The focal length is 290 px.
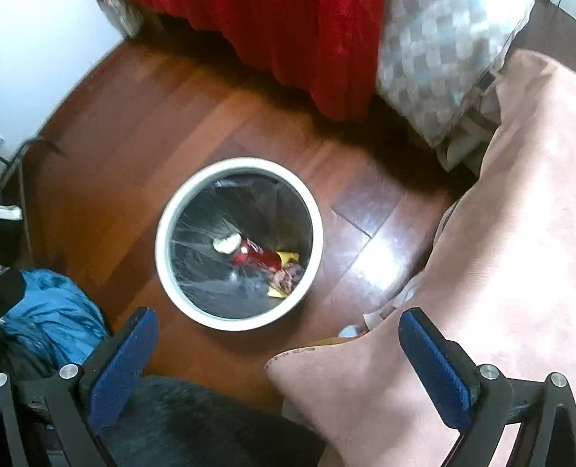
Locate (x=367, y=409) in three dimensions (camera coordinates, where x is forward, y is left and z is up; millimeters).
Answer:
(181, -60, -131)

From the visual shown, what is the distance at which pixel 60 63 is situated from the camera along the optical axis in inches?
35.17

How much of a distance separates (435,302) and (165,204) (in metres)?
0.74

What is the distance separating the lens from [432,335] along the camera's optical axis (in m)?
0.09

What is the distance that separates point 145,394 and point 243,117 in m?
0.78

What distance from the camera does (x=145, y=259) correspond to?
2.392 feet

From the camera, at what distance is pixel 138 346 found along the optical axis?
0.284 feet

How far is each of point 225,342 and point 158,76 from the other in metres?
1.04

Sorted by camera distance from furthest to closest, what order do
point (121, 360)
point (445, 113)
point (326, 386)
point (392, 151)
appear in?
point (392, 151) > point (445, 113) > point (326, 386) > point (121, 360)

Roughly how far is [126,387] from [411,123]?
1.948 ft

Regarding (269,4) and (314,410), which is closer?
(314,410)

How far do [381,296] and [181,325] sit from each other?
18.79 inches

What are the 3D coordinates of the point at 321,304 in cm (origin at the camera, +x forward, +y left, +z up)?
(62.3, -7.4, -15.6)

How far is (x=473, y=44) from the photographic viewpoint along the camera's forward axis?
0.952 ft

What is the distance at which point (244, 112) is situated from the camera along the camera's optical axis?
32.17 inches

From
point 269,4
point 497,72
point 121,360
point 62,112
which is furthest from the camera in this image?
point 62,112

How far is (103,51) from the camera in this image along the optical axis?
1.05 metres

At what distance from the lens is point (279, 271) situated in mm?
605

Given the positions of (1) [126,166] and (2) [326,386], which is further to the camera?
(1) [126,166]

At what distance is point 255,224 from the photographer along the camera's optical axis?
22.18 inches

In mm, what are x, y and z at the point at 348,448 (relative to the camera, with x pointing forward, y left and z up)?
(163, -45, -154)

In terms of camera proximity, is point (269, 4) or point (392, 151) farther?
point (392, 151)

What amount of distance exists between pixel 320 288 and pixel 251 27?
2.157 ft
